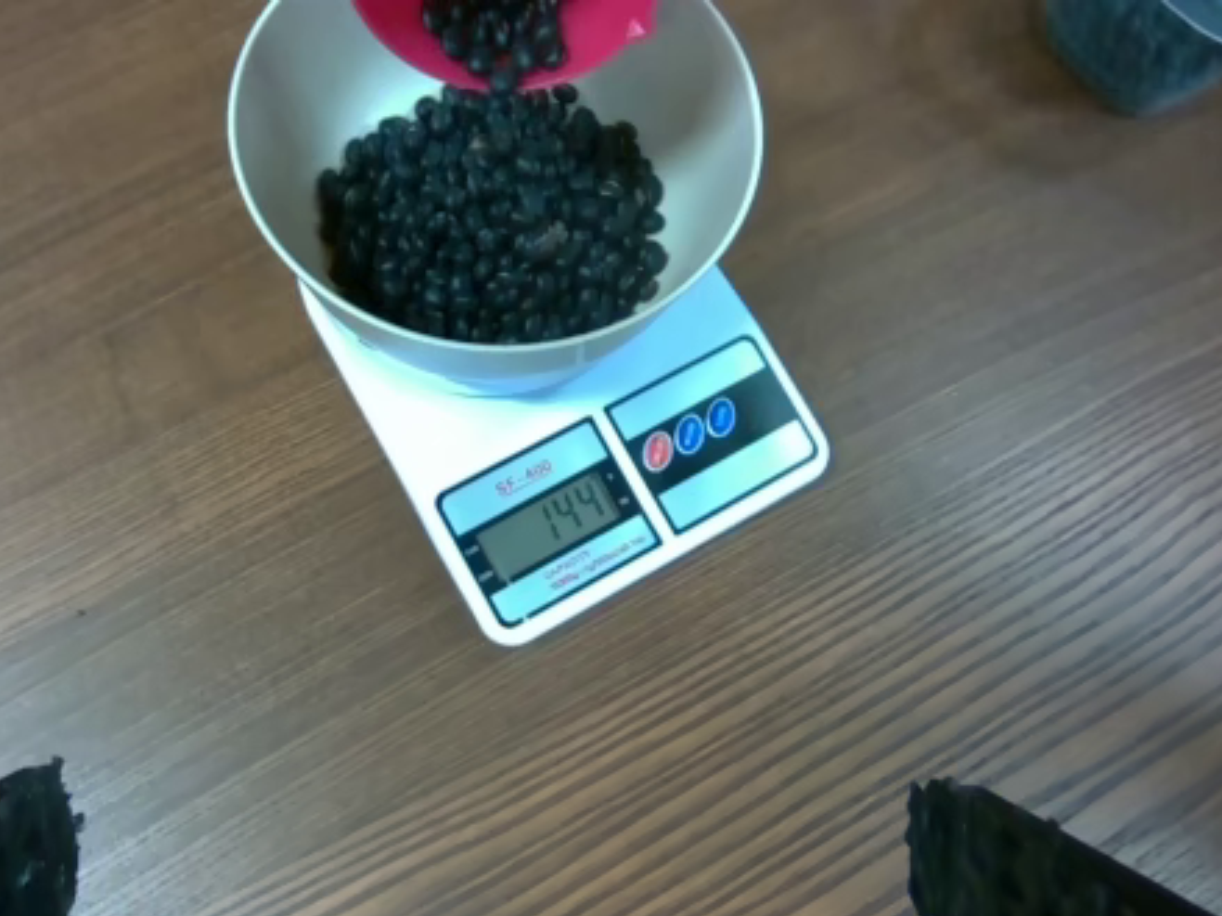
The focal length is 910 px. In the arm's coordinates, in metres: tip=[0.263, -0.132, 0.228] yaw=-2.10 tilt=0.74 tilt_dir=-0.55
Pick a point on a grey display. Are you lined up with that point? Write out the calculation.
Grey display: at (572, 513)
Spot straight below the gripper: (497, 787)
Offset right in the picture ≈ 0.025 m
Offset up in the picture ≈ 0.097 m
Picture right, in the arm's axes = (cos(yaw), sin(yaw)) = (cos(-2.10), sin(-2.10)) = (-0.505, -0.863)
Picture up, in the arm's axes = (-sin(yaw), cos(yaw)) = (0.863, -0.505)
Move = offset right · picture right + offset up · picture up = 0.025 · (-0.505, -0.863) + 0.097 · (0.863, -0.505) = (0.071, -0.071) m
Target = tip + move = (0.263, -0.132) + (0.071, -0.071) = (0.334, -0.203) m
Distance to move = √(0.071² + (-0.071)²) = 0.100 m
Lined up (within 0.02 m)? 0.100 ≥ 0.02, so no
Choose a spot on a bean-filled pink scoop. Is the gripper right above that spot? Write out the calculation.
Bean-filled pink scoop: at (460, 40)
Spot straight below the gripper: (497, 787)
Offset right in the picture ≈ -0.015 m
Offset up in the picture ≈ 0.198 m
Picture right, in the arm's axes = (cos(yaw), sin(yaw)) = (cos(-2.10), sin(-2.10)) = (-0.505, -0.863)
Picture up, in the arm's axes = (-sin(yaw), cos(yaw)) = (0.863, -0.505)
Move = offset right · picture right + offset up · picture up = -0.015 · (-0.505, -0.863) + 0.198 · (0.863, -0.505) = (0.178, -0.087) m
Target = tip + move = (0.263, -0.132) + (0.178, -0.087) = (0.441, -0.219) m
Distance to move = √(0.178² + (-0.087)²) = 0.198 m
Lined up (within 0.02 m)? 0.198 ≥ 0.02, so no
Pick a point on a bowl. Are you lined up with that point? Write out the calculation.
Bowl: at (324, 82)
Spot straight below the gripper: (497, 787)
Offset right in the picture ≈ -0.066 m
Offset up in the picture ≈ 0.237 m
Picture right, in the arm's axes = (cos(yaw), sin(yaw)) = (cos(-2.10), sin(-2.10)) = (-0.505, -0.863)
Picture up, in the arm's axes = (-sin(yaw), cos(yaw)) = (0.863, -0.505)
Move = offset right · picture right + offset up · picture up = -0.066 · (-0.505, -0.863) + 0.237 · (0.863, -0.505) = (0.238, -0.063) m
Target = tip + move = (0.263, -0.132) + (0.238, -0.063) = (0.501, -0.195) m
Distance to move = √(0.238² + (-0.063)²) = 0.246 m
Lined up (within 0.02 m)? 0.246 ≥ 0.02, so no
